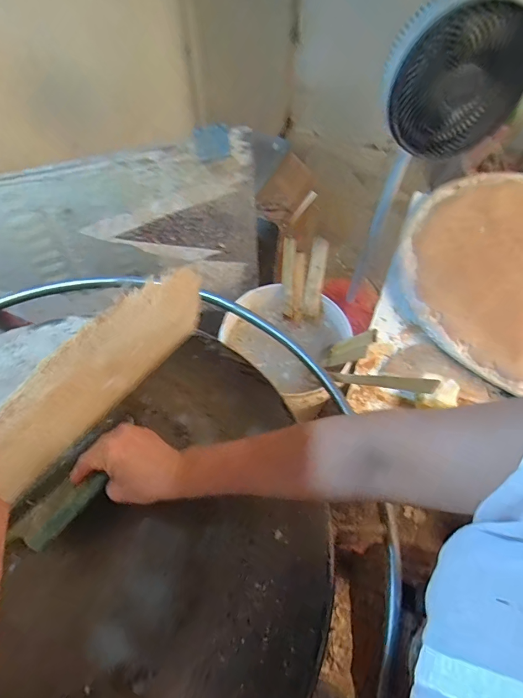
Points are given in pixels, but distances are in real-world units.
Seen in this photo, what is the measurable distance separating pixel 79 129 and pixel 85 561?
3.081ft

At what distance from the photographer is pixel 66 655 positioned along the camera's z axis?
17.33 inches

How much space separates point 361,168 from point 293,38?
671 millimetres

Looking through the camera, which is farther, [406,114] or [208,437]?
[406,114]

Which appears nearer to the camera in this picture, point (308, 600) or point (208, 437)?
point (308, 600)

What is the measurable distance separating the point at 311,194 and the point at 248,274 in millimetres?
568

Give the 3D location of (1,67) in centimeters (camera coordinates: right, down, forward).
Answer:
(-48.6, -52.6, 71.3)

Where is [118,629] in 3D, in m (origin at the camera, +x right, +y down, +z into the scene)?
(-0.156, 0.305, 0.415)

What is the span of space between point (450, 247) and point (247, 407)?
0.68 m

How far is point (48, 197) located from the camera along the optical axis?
697 mm

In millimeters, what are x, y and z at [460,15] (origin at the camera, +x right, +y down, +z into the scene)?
(337, -564, 645)

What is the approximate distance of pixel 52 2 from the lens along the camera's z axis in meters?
0.81

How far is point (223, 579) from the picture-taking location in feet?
1.46

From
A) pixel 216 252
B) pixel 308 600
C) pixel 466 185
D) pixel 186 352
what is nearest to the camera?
pixel 308 600

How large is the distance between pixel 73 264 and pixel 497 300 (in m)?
0.93

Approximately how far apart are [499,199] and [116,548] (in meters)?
1.11

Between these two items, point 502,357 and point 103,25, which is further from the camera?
point 103,25

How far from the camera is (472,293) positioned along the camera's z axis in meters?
0.86

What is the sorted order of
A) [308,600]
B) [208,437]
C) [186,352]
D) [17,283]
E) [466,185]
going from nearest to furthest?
[308,600], [208,437], [186,352], [17,283], [466,185]

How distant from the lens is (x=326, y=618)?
0.43 metres

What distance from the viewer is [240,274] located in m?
1.00

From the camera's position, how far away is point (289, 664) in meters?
0.41

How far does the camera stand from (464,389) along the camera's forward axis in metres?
0.78
